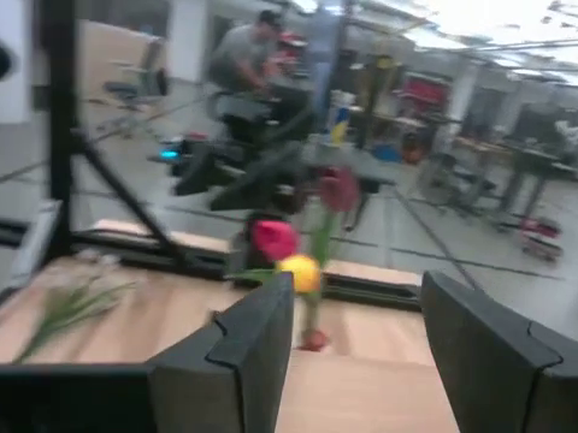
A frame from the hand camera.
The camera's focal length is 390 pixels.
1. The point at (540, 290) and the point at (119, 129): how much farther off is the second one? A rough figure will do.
1.7 m
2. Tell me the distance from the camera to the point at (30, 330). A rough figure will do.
0.6 m
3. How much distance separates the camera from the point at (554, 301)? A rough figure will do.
2.9 m
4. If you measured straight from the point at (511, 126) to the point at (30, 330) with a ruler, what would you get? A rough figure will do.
5.0 m
